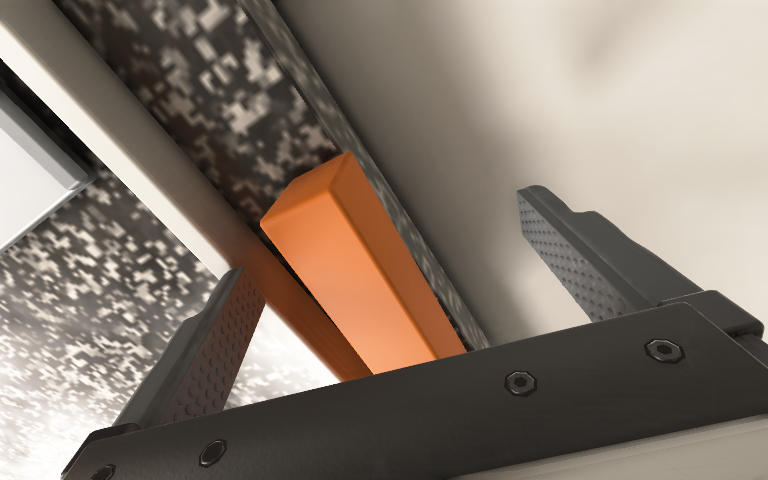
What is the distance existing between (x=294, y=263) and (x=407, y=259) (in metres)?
0.052

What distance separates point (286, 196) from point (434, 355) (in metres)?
0.085

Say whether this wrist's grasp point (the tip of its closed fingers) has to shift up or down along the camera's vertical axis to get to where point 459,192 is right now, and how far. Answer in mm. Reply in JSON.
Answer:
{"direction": "up", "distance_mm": 29}

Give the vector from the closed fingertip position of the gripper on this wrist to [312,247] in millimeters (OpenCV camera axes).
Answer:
(-24, -1, -25)

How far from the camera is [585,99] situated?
0.542 ft

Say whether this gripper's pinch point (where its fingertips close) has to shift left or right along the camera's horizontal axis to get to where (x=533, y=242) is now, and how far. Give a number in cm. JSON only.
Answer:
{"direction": "right", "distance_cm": 5.5}

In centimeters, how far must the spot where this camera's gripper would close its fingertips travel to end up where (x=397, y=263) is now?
0.9

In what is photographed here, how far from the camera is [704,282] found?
0.682 feet

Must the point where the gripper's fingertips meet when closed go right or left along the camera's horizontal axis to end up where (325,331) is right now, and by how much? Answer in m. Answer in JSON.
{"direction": "left", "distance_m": 0.029}

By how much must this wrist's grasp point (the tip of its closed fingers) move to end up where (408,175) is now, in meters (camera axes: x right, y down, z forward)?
(0.013, -0.037, 0.038)

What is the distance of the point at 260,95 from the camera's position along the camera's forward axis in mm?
142

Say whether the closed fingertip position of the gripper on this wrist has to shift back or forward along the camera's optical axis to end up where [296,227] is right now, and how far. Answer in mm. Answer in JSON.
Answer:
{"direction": "back", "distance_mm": 28}

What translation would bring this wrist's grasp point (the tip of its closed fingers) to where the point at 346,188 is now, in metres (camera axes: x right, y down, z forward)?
(-0.012, -0.022, -0.025)

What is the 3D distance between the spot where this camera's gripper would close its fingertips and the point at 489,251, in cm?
8.2

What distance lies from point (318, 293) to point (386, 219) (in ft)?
0.139

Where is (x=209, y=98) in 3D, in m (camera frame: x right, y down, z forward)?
(-0.067, -0.055, 0.145)

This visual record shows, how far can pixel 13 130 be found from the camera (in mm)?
140

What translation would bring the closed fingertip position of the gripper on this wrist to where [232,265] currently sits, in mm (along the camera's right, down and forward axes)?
(-62, 7, 2)

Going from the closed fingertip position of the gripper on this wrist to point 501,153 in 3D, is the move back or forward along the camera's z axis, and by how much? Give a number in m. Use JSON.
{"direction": "forward", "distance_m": 0.028}

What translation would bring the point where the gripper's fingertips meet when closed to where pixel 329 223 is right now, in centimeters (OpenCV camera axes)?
(-1.7, -0.9, -3.0)
